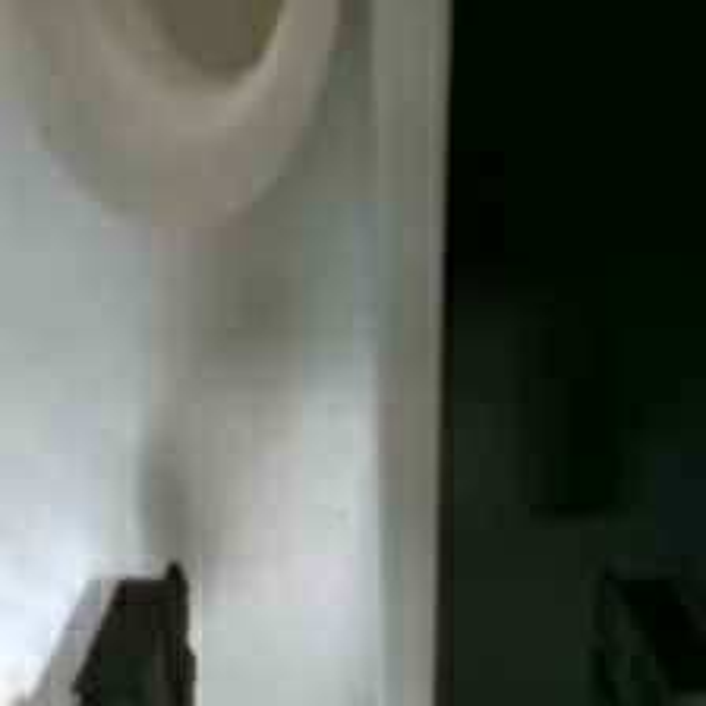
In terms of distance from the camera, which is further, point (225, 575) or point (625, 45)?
point (225, 575)

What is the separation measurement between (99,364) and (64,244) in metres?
0.01

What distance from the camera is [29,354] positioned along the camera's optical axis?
0.09 metres

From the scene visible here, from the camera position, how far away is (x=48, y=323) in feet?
0.30

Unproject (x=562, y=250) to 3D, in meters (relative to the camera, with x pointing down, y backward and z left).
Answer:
(-0.010, -0.093, -0.038)

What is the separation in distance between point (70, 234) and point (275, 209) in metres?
0.04

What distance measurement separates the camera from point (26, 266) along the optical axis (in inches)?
3.55

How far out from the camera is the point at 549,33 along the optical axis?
85 mm

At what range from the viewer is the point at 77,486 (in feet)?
0.33

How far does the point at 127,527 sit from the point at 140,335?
2.5 centimetres

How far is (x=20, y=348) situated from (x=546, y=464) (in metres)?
0.10

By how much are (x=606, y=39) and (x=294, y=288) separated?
0.06 metres

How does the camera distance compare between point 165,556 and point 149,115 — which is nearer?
point 149,115

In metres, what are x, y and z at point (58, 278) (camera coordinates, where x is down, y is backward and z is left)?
(-0.007, -0.091, 0.054)

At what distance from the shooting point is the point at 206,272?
0.09 meters

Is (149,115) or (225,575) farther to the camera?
(225,575)

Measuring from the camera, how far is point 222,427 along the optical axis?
0.323 ft

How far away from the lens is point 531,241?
9.3 centimetres

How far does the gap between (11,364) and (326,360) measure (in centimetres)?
5.9

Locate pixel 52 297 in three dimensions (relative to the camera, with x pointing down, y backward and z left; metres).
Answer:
(-0.005, -0.092, 0.056)

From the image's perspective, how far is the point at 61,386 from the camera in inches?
3.76
